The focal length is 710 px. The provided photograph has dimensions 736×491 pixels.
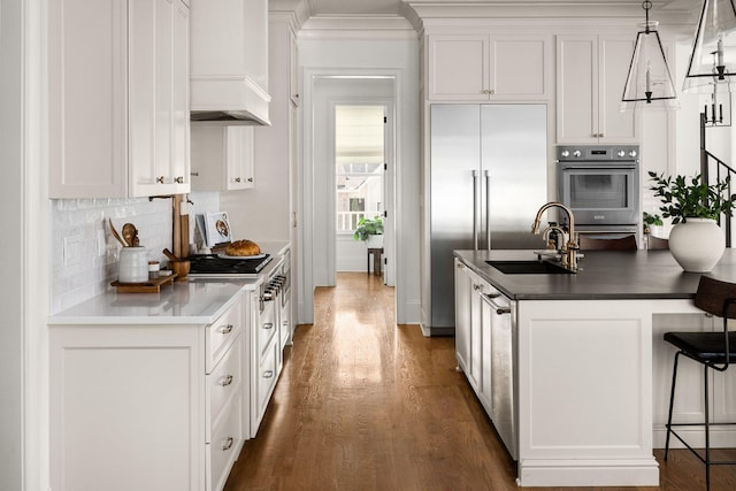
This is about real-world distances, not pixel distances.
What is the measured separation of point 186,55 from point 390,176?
4.24 m

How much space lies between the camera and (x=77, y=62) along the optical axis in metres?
2.46

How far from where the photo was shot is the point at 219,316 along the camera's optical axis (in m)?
2.63

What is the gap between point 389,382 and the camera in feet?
15.3

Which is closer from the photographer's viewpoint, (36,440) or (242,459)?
(36,440)

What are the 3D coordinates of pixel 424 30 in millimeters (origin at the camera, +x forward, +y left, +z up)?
(5988, -477, 1803)

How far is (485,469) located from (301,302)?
12.1 feet

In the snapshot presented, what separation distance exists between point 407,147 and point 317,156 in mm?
2653

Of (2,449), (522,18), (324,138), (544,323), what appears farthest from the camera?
(324,138)

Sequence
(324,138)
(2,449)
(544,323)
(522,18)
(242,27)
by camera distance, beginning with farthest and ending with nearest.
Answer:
(324,138), (522,18), (242,27), (544,323), (2,449)

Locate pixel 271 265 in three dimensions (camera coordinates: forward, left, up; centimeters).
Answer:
(426, 57, -12)

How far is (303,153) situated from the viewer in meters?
6.61

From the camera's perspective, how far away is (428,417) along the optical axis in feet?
12.9

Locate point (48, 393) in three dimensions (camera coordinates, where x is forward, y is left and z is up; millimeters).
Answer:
(2455, 1097, -510)

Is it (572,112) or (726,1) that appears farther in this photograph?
(572,112)

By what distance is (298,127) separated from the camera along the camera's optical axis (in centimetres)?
650

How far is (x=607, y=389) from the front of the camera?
9.68 ft

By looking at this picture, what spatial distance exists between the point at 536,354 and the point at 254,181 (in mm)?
3396

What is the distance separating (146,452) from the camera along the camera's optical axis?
247 centimetres

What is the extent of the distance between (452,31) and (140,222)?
3.45 m

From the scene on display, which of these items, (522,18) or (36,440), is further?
(522,18)

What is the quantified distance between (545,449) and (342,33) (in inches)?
179

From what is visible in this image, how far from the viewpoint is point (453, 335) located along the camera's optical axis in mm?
6125
